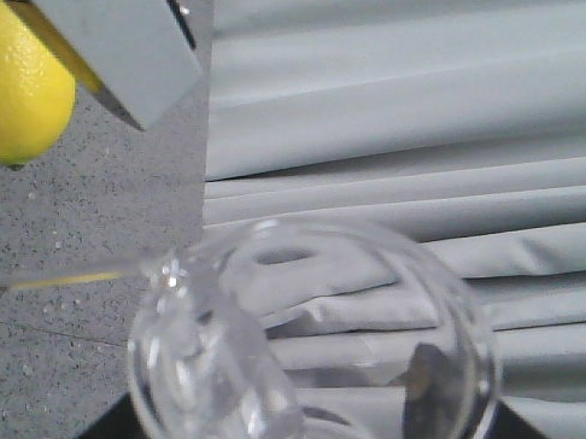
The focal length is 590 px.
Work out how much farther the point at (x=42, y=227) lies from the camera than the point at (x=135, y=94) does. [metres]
0.281 m.

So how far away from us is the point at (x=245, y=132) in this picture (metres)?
0.689 m.

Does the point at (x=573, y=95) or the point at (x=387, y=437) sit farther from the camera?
The point at (x=573, y=95).

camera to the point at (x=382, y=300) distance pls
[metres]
0.114 m.

